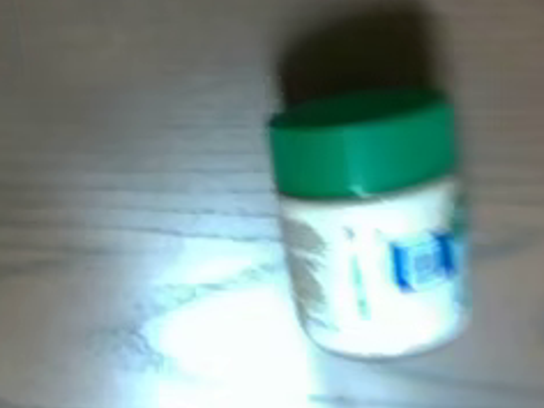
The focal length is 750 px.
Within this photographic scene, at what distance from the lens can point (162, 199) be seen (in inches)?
12.08

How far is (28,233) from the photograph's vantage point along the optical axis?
0.31 meters

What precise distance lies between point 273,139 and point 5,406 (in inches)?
7.09

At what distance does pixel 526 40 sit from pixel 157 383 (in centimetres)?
21.1

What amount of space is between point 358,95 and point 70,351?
6.50 inches

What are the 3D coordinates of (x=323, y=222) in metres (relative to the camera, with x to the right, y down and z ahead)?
(0.017, 0.006, 0.241)

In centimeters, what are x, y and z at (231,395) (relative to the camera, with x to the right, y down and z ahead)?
(-1.7, 8.4, 33.3)

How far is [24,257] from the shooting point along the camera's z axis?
0.31 meters

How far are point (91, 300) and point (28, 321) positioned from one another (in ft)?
0.09

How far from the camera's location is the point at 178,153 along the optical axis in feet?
0.99

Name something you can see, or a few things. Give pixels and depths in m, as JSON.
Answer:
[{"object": "jar", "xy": [369, 240], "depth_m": 0.238}]

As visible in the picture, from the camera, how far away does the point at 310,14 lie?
0.935 feet

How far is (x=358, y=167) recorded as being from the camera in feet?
0.77

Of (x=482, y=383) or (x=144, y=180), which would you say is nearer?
(x=144, y=180)

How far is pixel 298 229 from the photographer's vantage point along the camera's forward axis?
0.25m

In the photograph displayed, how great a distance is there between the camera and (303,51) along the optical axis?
0.948ft

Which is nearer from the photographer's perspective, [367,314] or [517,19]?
[367,314]

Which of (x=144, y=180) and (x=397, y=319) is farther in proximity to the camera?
(x=144, y=180)
